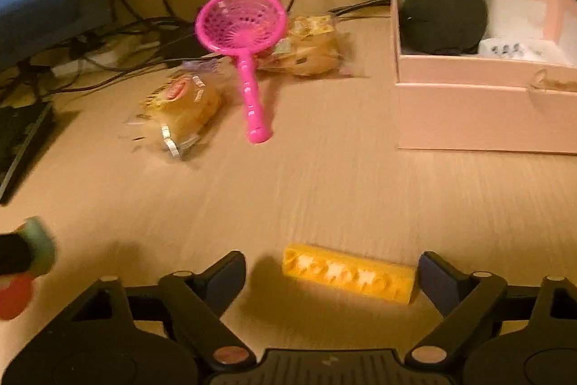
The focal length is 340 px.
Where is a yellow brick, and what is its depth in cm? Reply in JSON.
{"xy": [362, 276], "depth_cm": 15.8}
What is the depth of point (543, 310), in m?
0.066
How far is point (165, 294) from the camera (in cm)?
7.7
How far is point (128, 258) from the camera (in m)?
0.186
